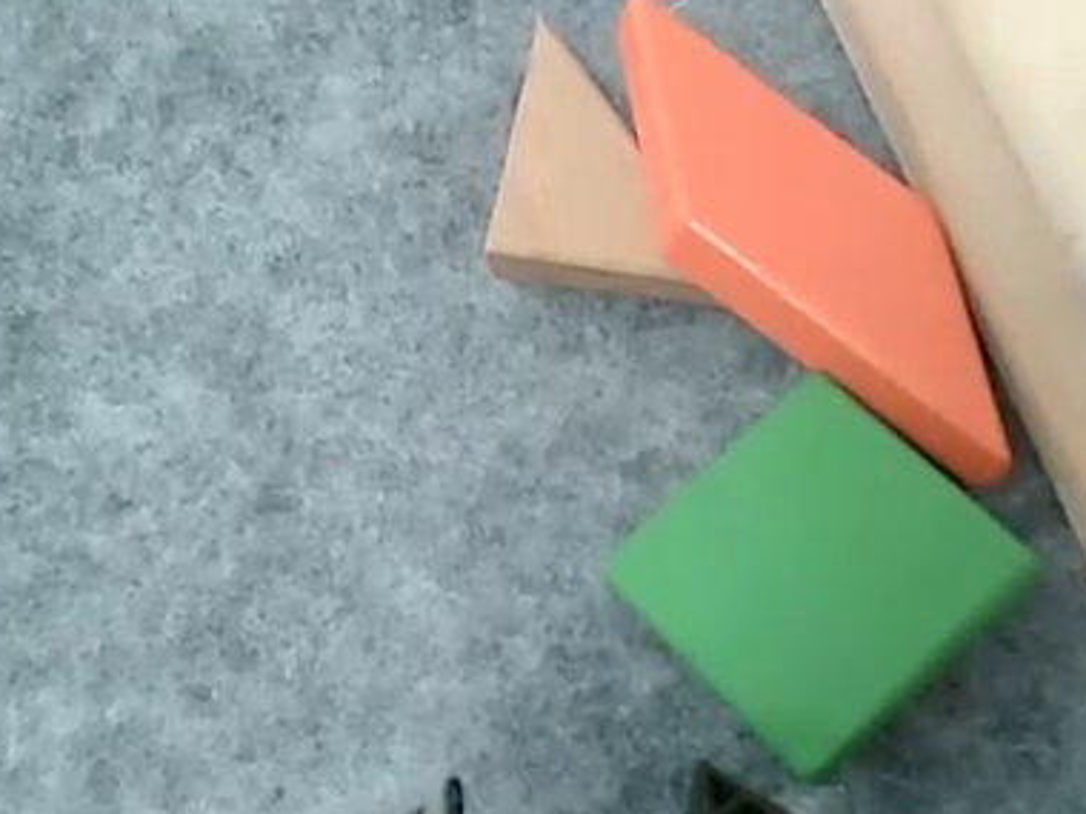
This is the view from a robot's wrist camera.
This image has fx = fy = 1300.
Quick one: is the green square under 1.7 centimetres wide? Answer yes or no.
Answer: no
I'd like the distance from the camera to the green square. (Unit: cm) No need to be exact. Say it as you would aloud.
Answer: thirteen centimetres
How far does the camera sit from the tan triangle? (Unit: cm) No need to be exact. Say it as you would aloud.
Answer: fifteen centimetres
